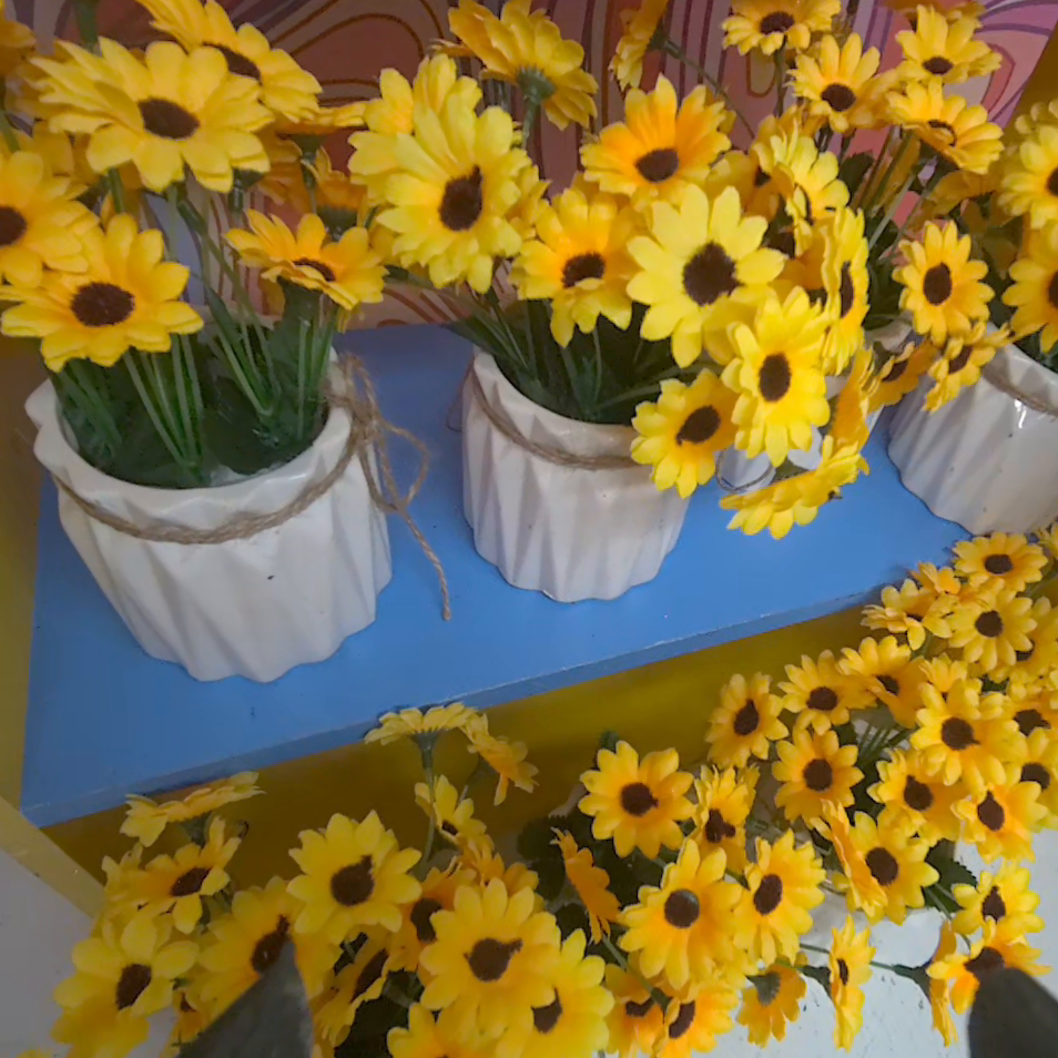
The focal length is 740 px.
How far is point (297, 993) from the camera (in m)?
0.092
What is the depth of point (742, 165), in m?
0.232
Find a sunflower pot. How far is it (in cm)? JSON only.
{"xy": [1005, 451], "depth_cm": 32.3}
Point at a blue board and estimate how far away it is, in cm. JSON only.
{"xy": [125, 724], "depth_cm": 23.5}
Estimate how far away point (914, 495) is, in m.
0.364
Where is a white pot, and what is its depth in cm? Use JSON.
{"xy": [577, 530], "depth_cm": 26.0}
